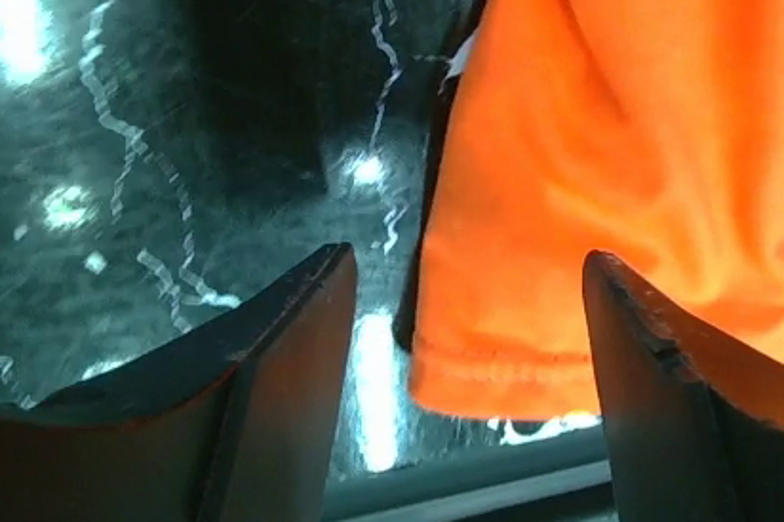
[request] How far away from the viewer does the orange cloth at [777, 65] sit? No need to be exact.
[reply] Approx. 0.16 m.
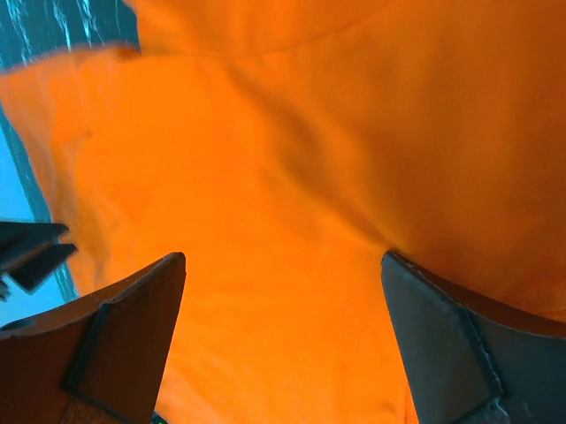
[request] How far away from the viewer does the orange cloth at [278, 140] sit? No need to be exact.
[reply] Approx. 0.17 m.
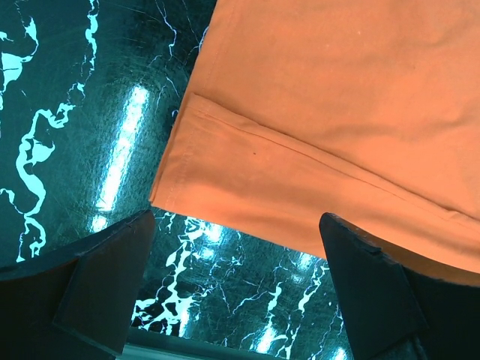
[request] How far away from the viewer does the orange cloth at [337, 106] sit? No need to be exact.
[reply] Approx. 0.25 m.
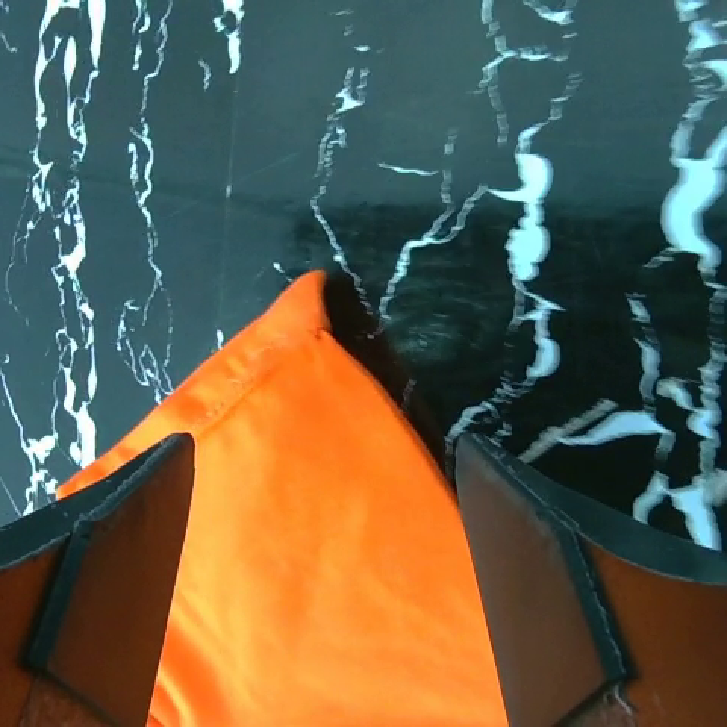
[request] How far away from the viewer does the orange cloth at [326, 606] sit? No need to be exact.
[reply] Approx. 0.18 m.
